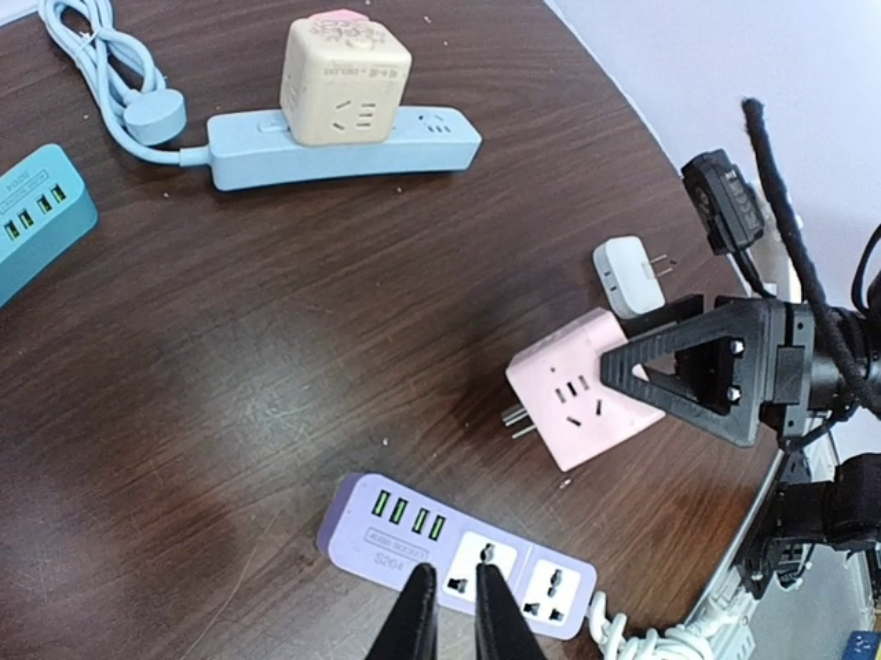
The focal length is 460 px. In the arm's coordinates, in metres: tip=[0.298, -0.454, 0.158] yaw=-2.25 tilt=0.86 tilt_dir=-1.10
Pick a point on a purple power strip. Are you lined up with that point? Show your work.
Purple power strip: at (383, 528)
Spot straight below the gripper: (343, 538)
Error right in the image ≈ 0.019 m
Error up in the image ≈ 0.005 m
Image right, in the arm's axes = (cos(yaw), sin(yaw)) = (cos(-2.25), sin(-2.25)) = (-0.628, -0.778)
Image up, in the arm's axes = (-sin(yaw), cos(yaw)) = (0.778, -0.628)
Move = error right * image right + error up * image up = 0.019 * (-0.628, -0.778) + 0.005 * (0.778, -0.628) = (-0.008, -0.018) m
Target = tip + move = (0.298, -0.454) + (-0.008, -0.018) = (0.290, -0.472) m
Length of the move = sqrt((-0.008)^2 + (-0.018)^2) = 0.01970 m
Lined up (within 0.02 m)? 0.01970 < 0.02, so yes
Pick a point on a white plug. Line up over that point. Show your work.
White plug: at (622, 261)
Spot straight below the gripper: (343, 538)
Error right in the image ≈ 0.207 m
Error up in the image ≈ 0.199 m
Image right, in the arm's axes = (cos(yaw), sin(yaw)) = (cos(-2.25), sin(-2.25)) = (-0.628, -0.778)
Image up, in the arm's axes = (-sin(yaw), cos(yaw)) = (0.778, -0.628)
Move = error right * image right + error up * image up = 0.207 * (-0.628, -0.778) + 0.199 * (0.778, -0.628) = (0.025, -0.286) m
Target = tip + move = (0.298, -0.454) + (0.025, -0.286) = (0.323, -0.740) m
Length of the move = sqrt(0.025^2 + (-0.286)^2) = 0.287 m
Lined up before moving (within 0.02 m)? 0.287 >= 0.02, so no
